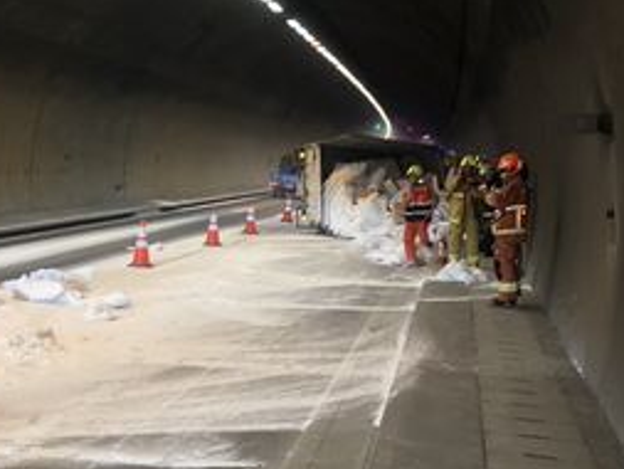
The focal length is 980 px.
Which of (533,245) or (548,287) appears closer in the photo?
(548,287)

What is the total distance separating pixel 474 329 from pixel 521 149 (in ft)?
17.2

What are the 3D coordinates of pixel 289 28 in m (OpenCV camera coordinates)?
(-0.69, -6.21, 29.36)

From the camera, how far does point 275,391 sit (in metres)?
7.62

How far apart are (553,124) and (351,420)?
5.14 metres

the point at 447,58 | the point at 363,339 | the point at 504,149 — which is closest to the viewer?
the point at 363,339

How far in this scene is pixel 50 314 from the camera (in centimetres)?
1045

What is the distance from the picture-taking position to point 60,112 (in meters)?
25.8

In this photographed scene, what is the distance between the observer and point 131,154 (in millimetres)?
32411

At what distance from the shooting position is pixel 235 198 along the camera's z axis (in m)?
43.9

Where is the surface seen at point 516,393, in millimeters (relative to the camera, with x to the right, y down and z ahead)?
(1496, 1181, 7732)

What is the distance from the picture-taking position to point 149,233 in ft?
75.7

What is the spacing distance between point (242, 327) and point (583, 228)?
3428mm

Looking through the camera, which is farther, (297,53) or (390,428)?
(297,53)

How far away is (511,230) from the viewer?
38.9 feet

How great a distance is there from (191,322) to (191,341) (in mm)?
1111

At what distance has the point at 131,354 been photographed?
8.67m

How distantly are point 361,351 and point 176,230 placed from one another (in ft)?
50.7

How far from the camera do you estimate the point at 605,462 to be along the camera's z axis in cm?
601

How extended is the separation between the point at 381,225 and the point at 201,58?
12.4 metres

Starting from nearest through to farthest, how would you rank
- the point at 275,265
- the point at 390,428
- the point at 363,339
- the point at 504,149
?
the point at 390,428 → the point at 363,339 → the point at 275,265 → the point at 504,149

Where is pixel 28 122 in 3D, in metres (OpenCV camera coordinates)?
(-7.35, -2.91, 24.48)

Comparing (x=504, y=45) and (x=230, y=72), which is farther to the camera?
(x=230, y=72)
